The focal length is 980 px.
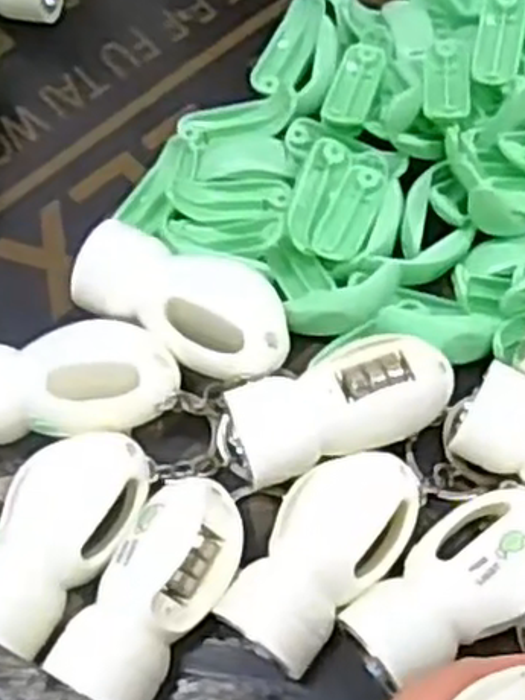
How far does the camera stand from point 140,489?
0.923 feet

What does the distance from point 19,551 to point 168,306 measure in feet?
0.27

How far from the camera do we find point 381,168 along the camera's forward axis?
0.33m

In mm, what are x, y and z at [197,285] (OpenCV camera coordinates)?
(-19, -19, 298)

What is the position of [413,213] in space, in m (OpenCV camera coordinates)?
(0.049, -0.043, 0.318)

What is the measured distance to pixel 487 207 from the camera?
11.91 inches

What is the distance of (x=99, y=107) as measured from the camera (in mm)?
361

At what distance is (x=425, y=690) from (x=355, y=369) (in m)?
0.10

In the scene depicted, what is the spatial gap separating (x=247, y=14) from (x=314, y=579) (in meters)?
0.22

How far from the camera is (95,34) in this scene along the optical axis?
14.73 inches

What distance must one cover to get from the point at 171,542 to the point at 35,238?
0.13 meters

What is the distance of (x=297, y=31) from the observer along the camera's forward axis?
35.7cm

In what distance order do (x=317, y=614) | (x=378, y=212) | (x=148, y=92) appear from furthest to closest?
(x=148, y=92)
(x=378, y=212)
(x=317, y=614)

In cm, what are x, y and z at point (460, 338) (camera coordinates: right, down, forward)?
(6.1, -0.3, 29.9)

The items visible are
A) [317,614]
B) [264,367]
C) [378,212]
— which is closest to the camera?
[317,614]

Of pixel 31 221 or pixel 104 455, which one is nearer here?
pixel 104 455

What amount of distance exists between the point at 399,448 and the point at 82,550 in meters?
0.10

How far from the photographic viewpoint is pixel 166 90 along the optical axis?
1.184 feet

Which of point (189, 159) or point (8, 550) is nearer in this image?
point (8, 550)

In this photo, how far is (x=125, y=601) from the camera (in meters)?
0.26

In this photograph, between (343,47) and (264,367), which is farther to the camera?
(343,47)

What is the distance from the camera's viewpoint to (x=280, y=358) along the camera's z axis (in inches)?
11.64

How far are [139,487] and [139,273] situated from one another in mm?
65
